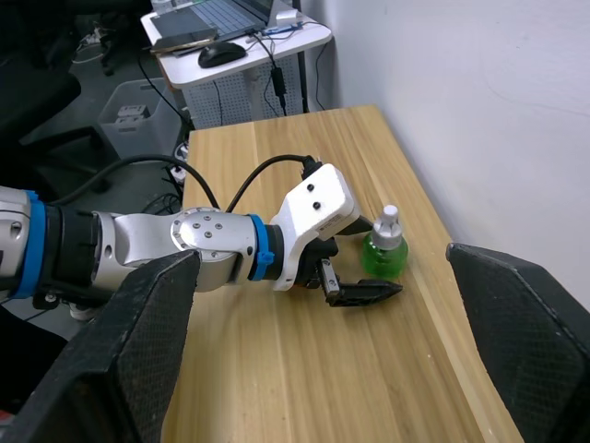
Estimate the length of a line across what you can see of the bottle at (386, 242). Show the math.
Real size ≈ 3.8 cm
Edge pixels: (363, 242), (406, 242)
Size in the image = 406 - 363 = 43 px
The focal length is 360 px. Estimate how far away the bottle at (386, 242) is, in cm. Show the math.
Distance from the camera = focal length * real size / size in the image = 360 * 3.8 / 43 = 31.8 cm
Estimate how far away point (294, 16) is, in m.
0.909
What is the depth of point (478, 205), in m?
0.371
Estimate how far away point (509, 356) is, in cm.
7.6
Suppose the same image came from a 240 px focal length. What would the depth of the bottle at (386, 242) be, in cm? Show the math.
Distance from the camera = focal length * real size / size in the image = 240 * 3.8 / 43 = 21.2 cm
